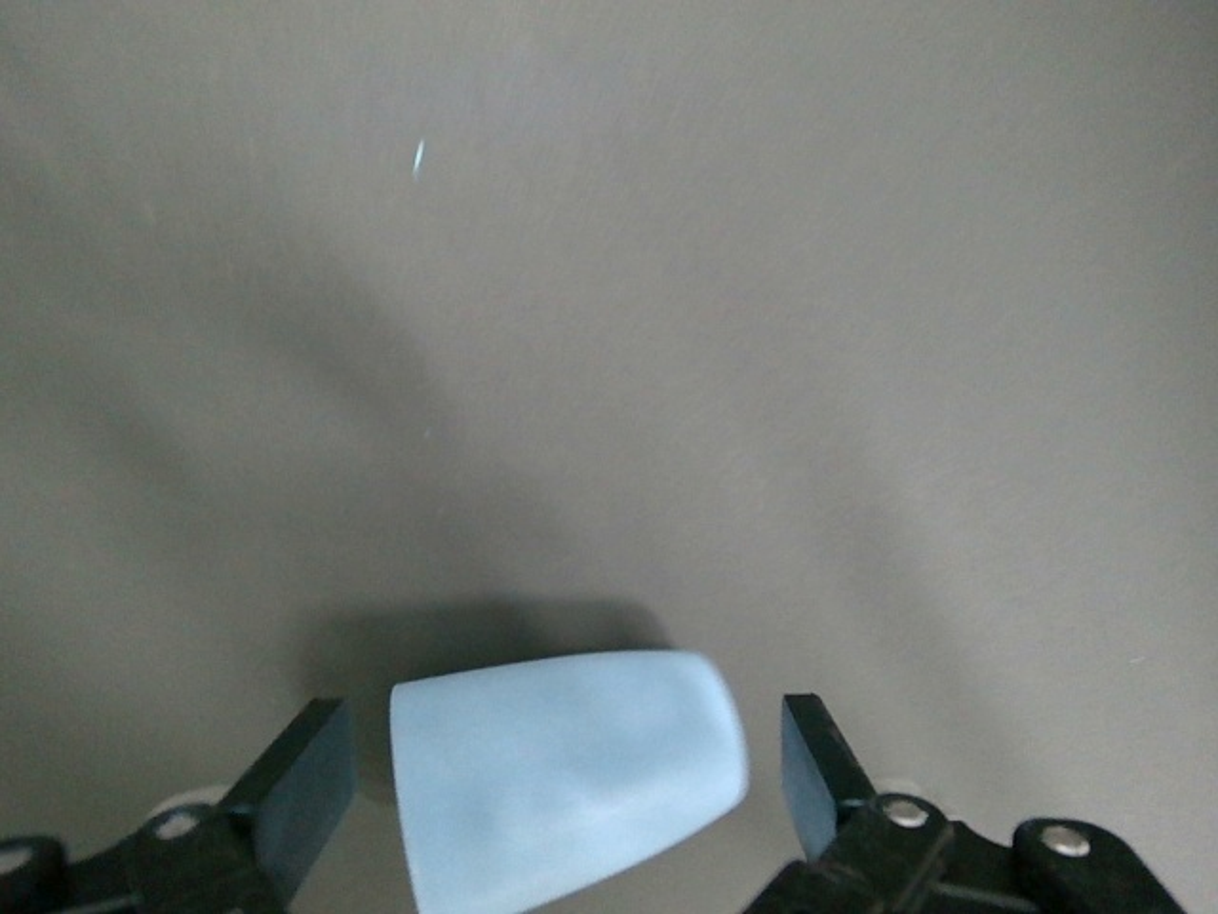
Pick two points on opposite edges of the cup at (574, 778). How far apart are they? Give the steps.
Real span ≈ 10.5 cm
Opposite edges: (397, 808), (746, 750)
Span in the image = sqrt((746 - 397)^2 + (808 - 750)^2) = 354 px
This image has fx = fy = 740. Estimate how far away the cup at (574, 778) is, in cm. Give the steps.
Distance from the camera = focal length * real span / span in the image = 740 * 10.5 / 354 = 21.9 cm
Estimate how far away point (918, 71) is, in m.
0.240
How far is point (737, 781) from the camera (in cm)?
22.8
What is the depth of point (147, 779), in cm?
25.7
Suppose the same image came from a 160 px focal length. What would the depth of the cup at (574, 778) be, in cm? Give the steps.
Distance from the camera = focal length * real span / span in the image = 160 * 10.5 / 354 = 4.7 cm
